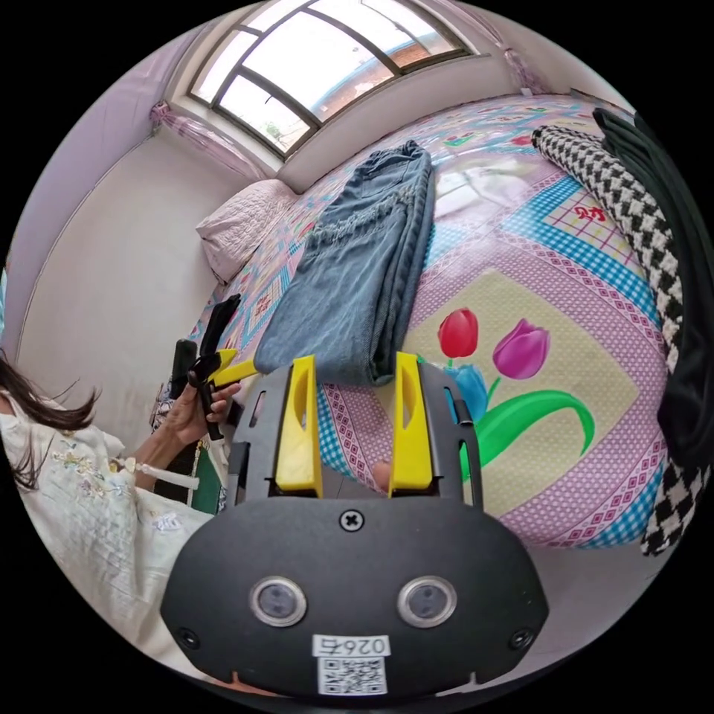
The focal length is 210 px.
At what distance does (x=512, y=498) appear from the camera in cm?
9.7

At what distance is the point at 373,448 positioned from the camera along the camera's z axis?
178 mm

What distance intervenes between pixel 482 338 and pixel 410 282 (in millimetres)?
103

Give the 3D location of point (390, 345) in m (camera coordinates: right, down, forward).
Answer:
(0.031, -0.017, 0.200)

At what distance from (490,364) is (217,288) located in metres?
2.341

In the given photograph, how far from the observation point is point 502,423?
12.5cm

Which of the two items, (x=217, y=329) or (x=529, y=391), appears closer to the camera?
(x=529, y=391)

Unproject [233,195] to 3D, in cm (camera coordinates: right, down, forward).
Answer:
(-136.1, -182.8, 162.0)

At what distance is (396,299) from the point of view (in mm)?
208

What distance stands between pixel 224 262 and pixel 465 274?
1931 mm

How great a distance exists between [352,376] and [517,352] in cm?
14.1

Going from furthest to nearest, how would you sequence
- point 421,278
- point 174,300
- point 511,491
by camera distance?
1. point 174,300
2. point 421,278
3. point 511,491

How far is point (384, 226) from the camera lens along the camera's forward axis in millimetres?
284

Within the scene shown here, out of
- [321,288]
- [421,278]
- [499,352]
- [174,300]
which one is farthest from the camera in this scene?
[174,300]

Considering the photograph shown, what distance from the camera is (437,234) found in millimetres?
239

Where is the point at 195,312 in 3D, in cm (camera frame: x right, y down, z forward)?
(-159.7, -49.7, 167.3)

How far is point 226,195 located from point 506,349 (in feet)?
9.091

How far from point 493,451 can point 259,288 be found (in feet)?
2.642

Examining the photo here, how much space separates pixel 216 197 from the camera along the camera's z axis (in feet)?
4.952

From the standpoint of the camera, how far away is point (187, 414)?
1.023 feet

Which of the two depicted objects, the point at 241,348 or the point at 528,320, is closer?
the point at 528,320

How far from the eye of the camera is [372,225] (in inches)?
12.20

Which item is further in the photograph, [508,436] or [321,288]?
[321,288]
